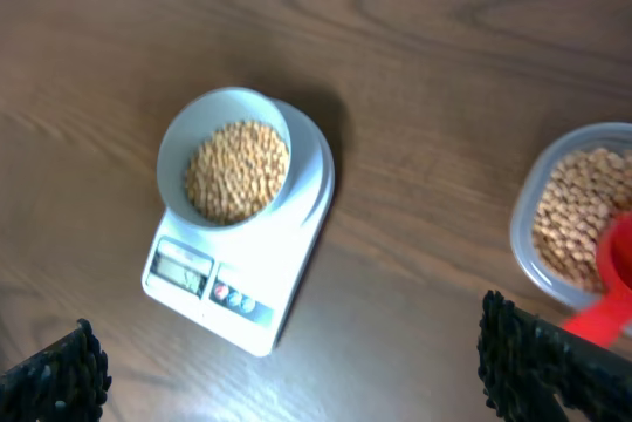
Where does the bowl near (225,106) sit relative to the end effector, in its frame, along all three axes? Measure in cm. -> left by 4.7 cm, then up by 1.6 cm, then forward by 26.3 cm
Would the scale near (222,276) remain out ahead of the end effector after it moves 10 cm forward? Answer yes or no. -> yes
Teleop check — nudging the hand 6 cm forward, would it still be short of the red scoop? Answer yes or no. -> yes
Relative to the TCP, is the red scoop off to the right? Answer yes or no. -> yes
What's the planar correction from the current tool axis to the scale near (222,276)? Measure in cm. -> left by 5.2 cm, then down by 13.3 cm
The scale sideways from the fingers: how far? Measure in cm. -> left by 5.2 cm
